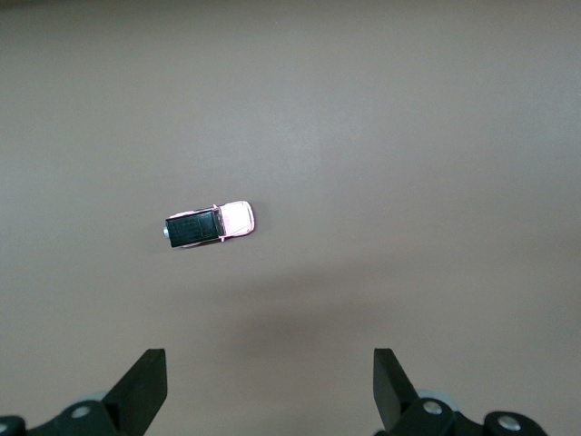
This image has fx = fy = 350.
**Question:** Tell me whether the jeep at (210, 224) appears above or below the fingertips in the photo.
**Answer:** above

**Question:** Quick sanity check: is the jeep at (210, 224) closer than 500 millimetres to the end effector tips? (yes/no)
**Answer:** yes

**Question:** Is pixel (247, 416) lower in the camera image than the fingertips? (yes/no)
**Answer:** yes

